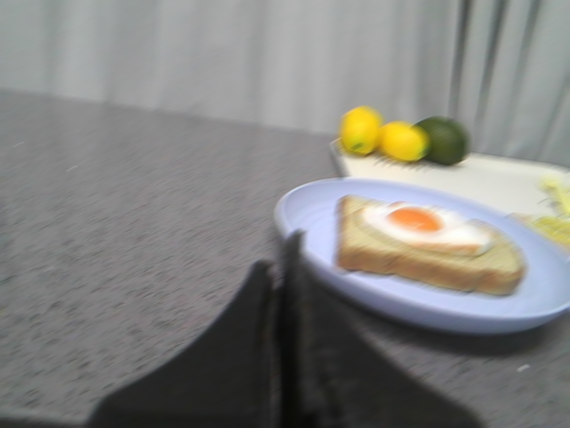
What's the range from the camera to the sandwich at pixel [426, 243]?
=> about 320 millimetres
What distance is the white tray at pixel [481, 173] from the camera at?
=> about 659 millimetres
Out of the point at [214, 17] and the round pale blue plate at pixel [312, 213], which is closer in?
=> the round pale blue plate at pixel [312, 213]
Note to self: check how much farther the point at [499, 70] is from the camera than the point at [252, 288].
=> about 646 millimetres
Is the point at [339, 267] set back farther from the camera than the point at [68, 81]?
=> nope
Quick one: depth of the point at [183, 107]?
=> about 767 millimetres
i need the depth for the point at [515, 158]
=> about 811 millimetres
